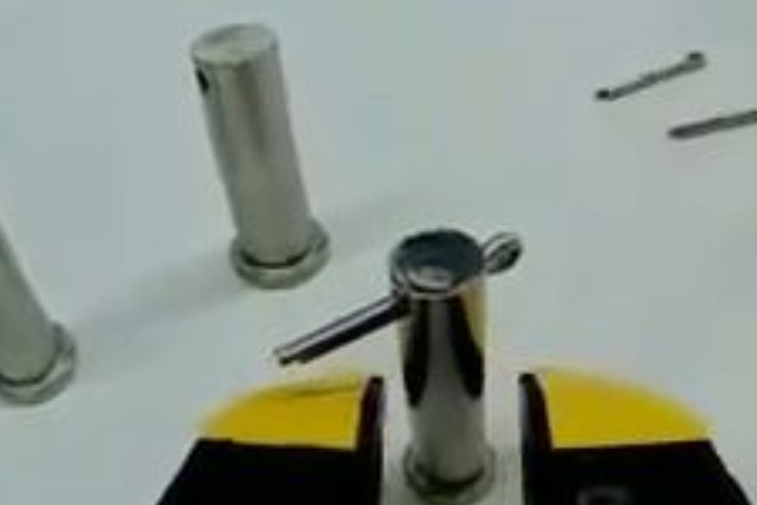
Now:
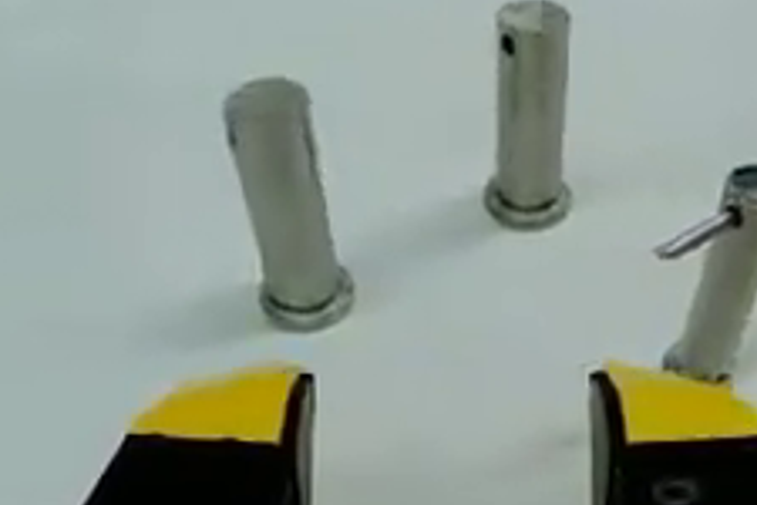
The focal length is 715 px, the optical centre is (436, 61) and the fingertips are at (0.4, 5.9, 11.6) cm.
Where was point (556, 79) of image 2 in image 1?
[275, 115]
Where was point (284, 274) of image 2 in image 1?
out of view
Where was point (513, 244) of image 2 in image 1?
[261, 302]
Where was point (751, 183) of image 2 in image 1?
[420, 263]
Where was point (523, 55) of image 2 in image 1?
[224, 92]
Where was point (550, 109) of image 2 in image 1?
[274, 151]
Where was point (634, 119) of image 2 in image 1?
[445, 141]
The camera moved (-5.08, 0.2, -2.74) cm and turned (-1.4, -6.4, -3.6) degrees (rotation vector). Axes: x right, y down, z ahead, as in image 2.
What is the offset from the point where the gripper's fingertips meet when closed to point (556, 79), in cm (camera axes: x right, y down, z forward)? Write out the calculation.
Match in image 1: (275, 115)
Lens distortion: small
Without the rotation = (275, 115) rotated by (1.4, 6.4, 3.6) degrees = (355, 89)
Shift in x = 355 - 556 = -201 px
Pixels from centre = 355 - 436 = -81 px
Depth = (focal length * move right - pixels from centre * move ahead) / shift = (715 * (-5.08) - (-81) * (-2.74)) / (-201) = (-3632.2 - 221.94) / (-201) = -3854.14 / (-201) = 19.2 cm
Right of the camera = (x - centre x) * depth / focal length = (556 - 436) * 19.2 / 715 = 3.2 cm
Down from the camera = (y - centre y) * depth / focal length = (79 - 61) * 19.2 / 715 = 0.5 cm
Offset = (right, down, depth) - fingertips = (3.2, 0.5, 19.2) - (0.4, 5.9, 11.6) = (2.8, -5.4, 7.6) cm
Would the fingertips close on that exact spot? no
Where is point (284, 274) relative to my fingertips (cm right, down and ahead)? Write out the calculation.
Match in image 1: out of view, so can't triangulate
Depth ≈ 16.9 cm
Right of the camera ≈ -3.8 cm
Down from the camera ≈ 5.3 cm
Offset = (right, down, depth) - fingertips = (-3.8, 5.3, 16.9) - (0.4, 5.9, 11.6) = (-4.2, -0.6, 5.3) cm
Would the fingertips close on that exact spot? no
